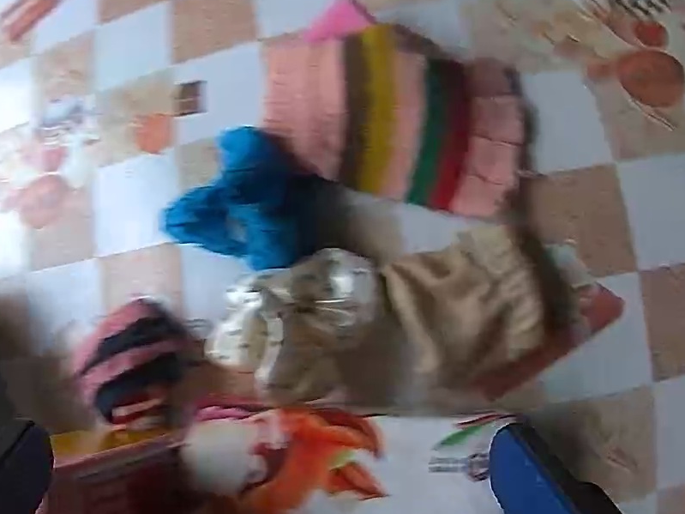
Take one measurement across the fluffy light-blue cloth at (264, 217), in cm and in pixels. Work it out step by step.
Real size ≈ 6.2 cm
Edge pixels: (214, 181), (311, 252)
Apparent size = √((311 − 214)² + (252 − 181)²) = 120 px
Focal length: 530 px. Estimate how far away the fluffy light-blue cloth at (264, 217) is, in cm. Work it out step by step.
Depth = focal length × real size / apparent size = 530 × 6.2 / 120 = 27.4 cm
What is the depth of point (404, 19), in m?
0.30
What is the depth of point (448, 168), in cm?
26.5
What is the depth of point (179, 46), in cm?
34.5
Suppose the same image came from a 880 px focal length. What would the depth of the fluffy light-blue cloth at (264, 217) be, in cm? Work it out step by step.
Depth = focal length × real size / apparent size = 880 × 6.2 / 120 = 45.5 cm
